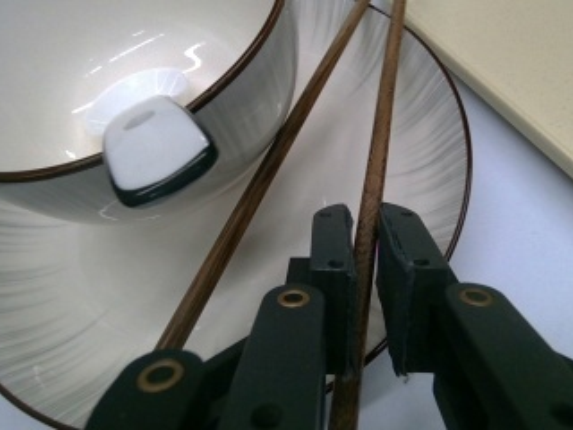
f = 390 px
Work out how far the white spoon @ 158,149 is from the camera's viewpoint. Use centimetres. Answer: 6.6 centimetres
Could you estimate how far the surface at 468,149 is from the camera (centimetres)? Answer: 11.6 centimetres
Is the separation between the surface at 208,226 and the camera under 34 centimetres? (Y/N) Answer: Y
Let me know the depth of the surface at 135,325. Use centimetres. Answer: 14.2 centimetres
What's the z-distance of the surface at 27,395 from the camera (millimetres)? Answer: 117 millimetres
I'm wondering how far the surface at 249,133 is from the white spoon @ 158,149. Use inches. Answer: 1.8 inches
